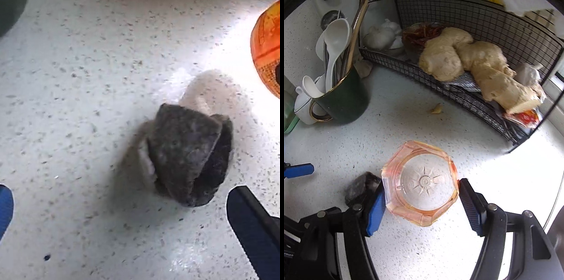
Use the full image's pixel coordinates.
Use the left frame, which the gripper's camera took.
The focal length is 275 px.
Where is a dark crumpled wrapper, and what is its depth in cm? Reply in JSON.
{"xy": [188, 153], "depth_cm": 13.8}
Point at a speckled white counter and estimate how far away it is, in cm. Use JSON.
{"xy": [33, 86], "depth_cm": 17.6}
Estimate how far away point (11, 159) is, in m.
0.160
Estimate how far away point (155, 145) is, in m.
0.151
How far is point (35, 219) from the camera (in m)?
0.152
